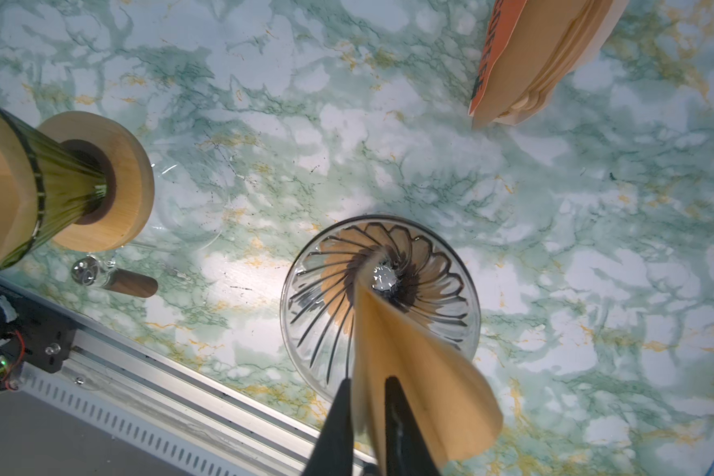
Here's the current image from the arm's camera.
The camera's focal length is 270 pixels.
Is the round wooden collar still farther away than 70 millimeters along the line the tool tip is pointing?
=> Yes.
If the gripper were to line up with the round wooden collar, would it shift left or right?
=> Left.
